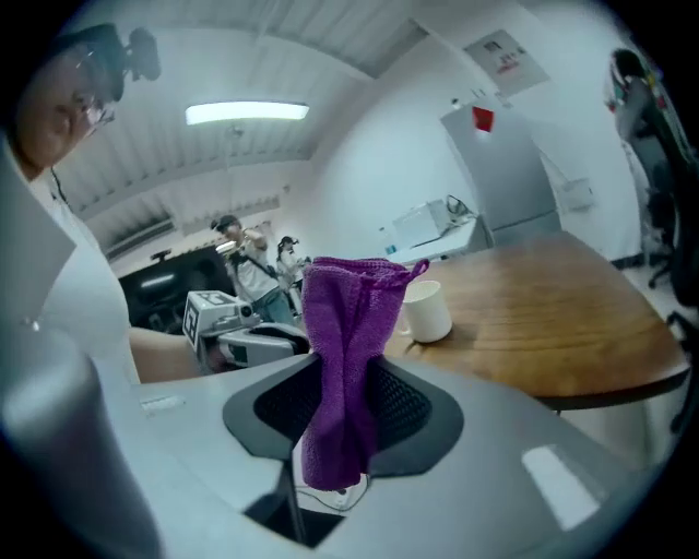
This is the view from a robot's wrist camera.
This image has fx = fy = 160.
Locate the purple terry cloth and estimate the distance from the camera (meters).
(351, 310), 0.096 m

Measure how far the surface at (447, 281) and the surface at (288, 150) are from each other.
3.243 m

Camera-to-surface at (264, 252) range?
1.424 m

